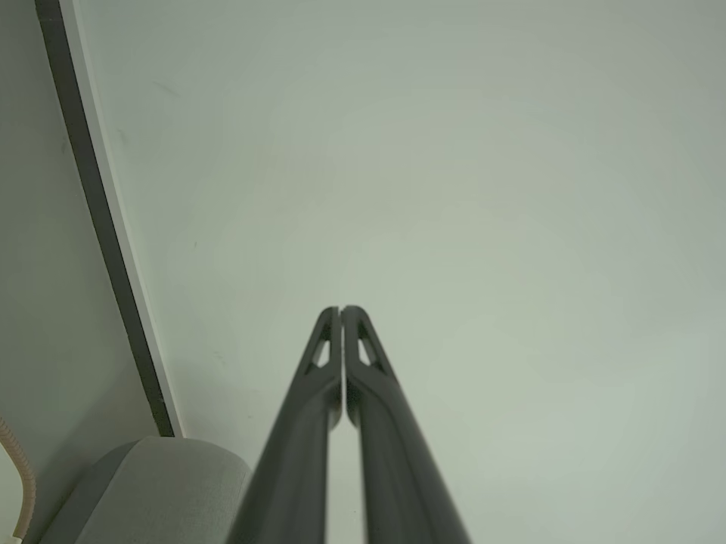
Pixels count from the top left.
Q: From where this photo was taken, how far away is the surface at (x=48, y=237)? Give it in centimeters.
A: 57.0 centimetres
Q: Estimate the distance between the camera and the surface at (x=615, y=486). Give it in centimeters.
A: 107.0 centimetres
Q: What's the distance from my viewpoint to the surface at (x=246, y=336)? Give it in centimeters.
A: 81.0 centimetres
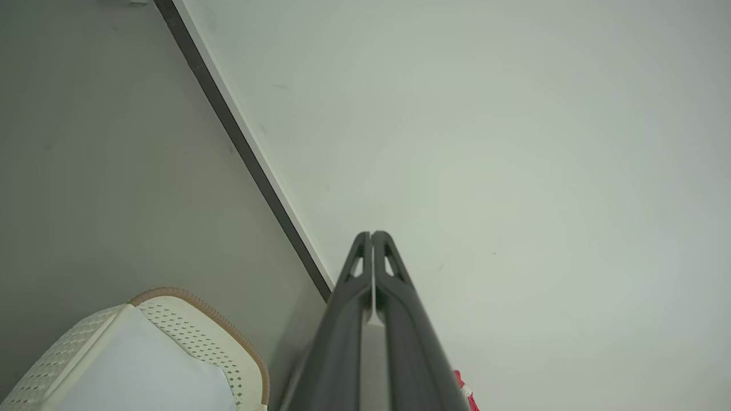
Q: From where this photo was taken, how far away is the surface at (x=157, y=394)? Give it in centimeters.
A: 38.9 centimetres
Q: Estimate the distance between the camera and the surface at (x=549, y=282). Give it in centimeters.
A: 84.1 centimetres
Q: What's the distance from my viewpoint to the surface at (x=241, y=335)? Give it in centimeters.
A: 44.3 centimetres
